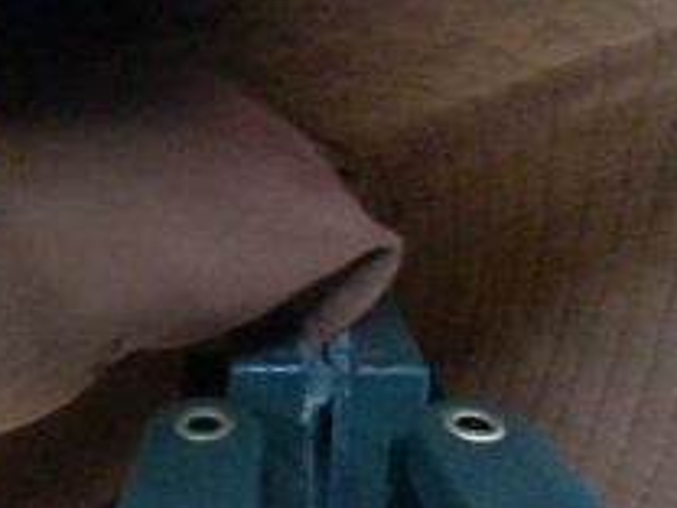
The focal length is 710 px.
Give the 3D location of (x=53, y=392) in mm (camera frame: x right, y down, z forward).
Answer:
(-34, 16, 80)

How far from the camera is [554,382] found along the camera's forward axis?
140mm

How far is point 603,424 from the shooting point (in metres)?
0.132

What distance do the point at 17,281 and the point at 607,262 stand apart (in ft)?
0.328

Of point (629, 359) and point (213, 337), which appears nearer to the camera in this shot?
point (213, 337)

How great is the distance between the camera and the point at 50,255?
0.089 m

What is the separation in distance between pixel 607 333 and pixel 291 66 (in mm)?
75

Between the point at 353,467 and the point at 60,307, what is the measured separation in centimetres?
4.1

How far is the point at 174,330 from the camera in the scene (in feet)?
0.283

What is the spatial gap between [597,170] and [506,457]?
67 mm

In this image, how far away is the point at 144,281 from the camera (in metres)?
0.089

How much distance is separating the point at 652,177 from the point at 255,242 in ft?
0.229

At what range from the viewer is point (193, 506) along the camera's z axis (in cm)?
6.3

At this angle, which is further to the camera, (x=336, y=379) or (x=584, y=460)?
(x=584, y=460)

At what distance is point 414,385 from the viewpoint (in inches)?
3.44

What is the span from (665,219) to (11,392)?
0.106 metres

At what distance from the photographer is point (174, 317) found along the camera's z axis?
0.283 feet

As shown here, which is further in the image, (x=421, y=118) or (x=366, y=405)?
(x=421, y=118)

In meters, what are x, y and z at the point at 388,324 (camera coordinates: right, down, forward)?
(0.007, 0.010, 0.103)

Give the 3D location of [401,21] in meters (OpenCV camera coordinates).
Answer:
(0.010, -0.040, 0.127)

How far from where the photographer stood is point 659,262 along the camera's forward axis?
5.04 inches
